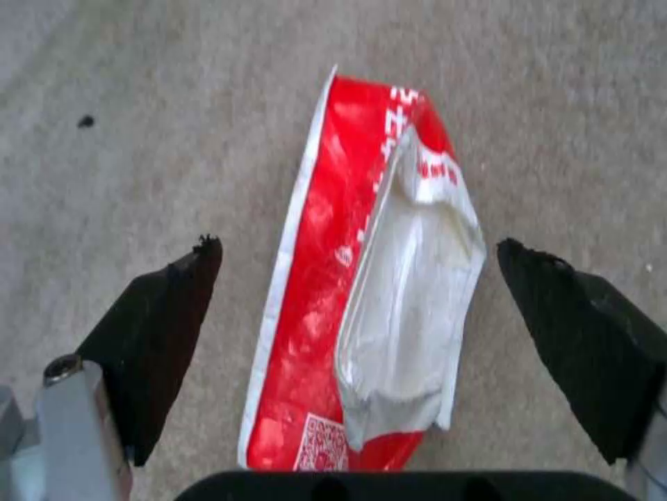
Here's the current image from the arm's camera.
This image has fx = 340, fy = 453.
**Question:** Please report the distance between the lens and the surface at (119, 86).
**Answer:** 23.0 cm from the camera.

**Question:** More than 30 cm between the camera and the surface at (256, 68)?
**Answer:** no

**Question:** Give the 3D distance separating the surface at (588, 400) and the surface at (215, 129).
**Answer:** approx 20.7 cm

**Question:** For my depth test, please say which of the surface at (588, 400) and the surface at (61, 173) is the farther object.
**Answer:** The surface at (61, 173), I'd say.

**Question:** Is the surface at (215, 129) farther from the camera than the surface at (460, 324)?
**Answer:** yes

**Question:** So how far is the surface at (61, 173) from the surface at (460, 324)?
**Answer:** The distance is about 25.8 cm.

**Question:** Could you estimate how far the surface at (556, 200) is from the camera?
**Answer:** Roughly 17.4 cm from the viewpoint.

